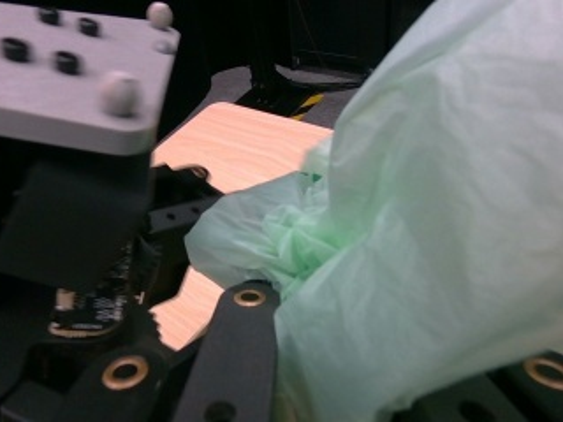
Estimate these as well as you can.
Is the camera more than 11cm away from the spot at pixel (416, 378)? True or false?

false

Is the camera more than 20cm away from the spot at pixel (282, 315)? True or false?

false

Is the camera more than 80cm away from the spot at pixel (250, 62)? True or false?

true

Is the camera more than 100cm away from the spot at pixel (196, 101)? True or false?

true

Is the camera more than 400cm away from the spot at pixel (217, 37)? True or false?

false

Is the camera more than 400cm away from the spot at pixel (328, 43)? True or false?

false

